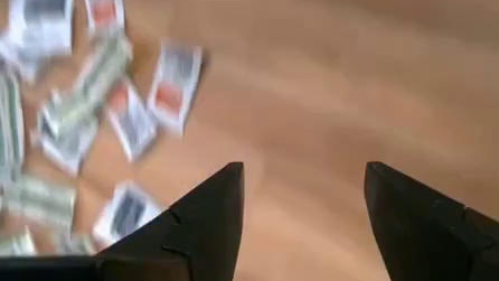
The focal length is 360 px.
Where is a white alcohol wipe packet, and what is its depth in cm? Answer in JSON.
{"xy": [177, 72], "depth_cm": 23.7}
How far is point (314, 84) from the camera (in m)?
0.21
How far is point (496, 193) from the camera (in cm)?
17.7
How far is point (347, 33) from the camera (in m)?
0.20
